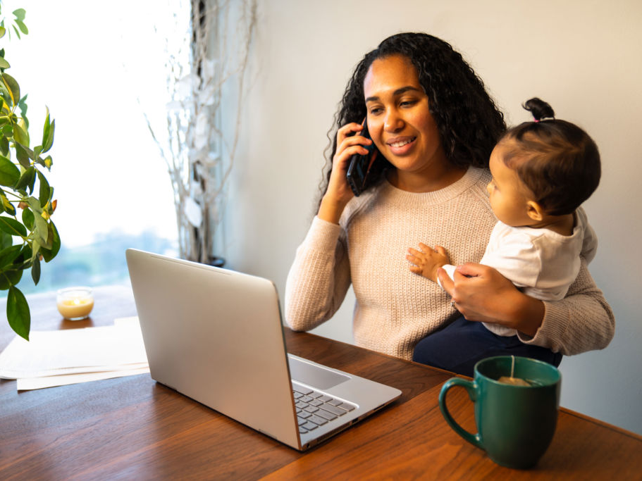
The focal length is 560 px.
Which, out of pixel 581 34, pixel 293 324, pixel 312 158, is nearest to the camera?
pixel 293 324

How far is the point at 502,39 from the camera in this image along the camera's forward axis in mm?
1822

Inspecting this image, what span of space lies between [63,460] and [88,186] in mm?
2043

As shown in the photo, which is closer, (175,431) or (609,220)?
(175,431)

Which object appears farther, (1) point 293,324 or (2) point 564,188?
(1) point 293,324

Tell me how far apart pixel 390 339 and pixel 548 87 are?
3.19 ft

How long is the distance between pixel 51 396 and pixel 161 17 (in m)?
2.26

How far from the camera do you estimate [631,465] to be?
2.21 feet

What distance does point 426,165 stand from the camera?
53.7 inches

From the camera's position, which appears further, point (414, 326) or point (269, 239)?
point (269, 239)

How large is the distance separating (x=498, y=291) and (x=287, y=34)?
1.90 meters

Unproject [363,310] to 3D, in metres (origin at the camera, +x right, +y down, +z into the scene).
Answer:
(0.11, 0.17, 1.41)

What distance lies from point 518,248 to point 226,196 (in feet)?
7.27

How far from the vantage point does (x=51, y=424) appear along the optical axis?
0.82 meters

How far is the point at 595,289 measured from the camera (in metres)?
1.19

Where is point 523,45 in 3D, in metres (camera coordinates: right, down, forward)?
(0.63, -0.61, 1.78)

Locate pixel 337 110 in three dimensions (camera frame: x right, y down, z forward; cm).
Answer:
(7, -54, 232)

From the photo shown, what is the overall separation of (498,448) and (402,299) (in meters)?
0.67

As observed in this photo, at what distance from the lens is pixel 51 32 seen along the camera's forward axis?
92.5 inches

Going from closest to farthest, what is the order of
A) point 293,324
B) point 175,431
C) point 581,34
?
1. point 175,431
2. point 293,324
3. point 581,34

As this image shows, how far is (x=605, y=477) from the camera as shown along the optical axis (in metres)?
0.65

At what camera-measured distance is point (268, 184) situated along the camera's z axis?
2.79 meters

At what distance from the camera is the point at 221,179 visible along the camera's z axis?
3.06m
